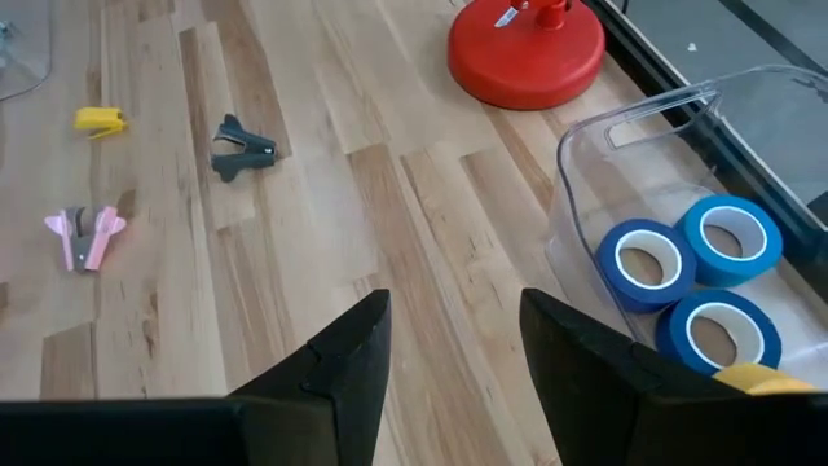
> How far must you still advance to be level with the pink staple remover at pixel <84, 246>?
Around 0.215m.
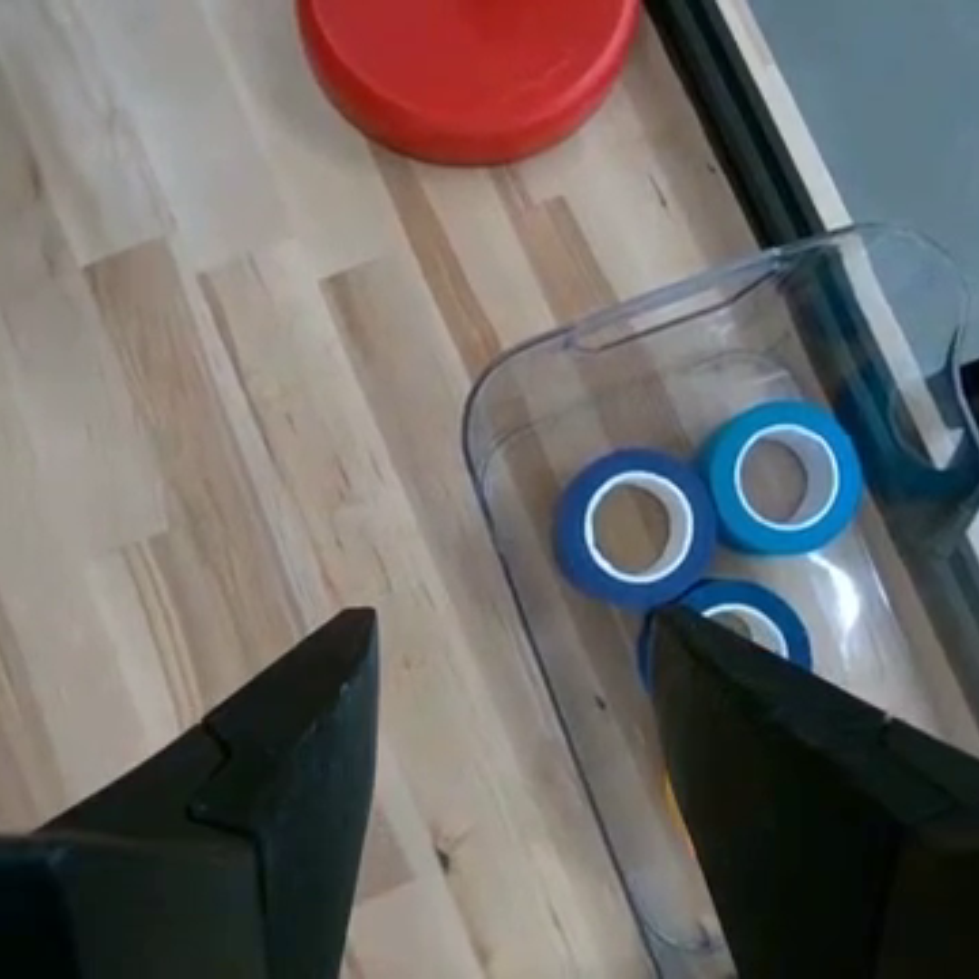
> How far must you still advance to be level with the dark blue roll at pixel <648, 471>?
Around 0.229m.
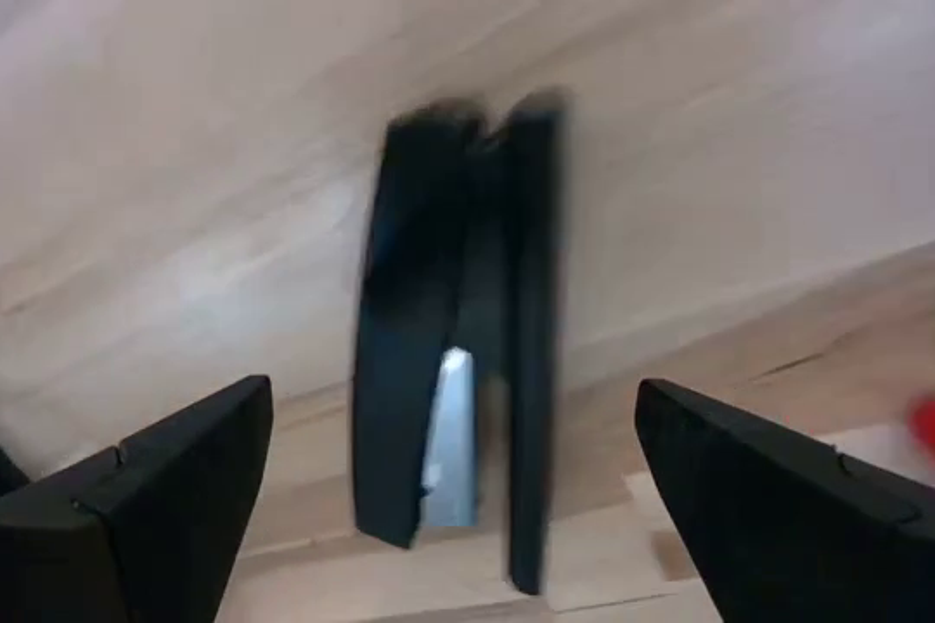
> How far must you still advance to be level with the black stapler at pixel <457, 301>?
Around 0.018m.
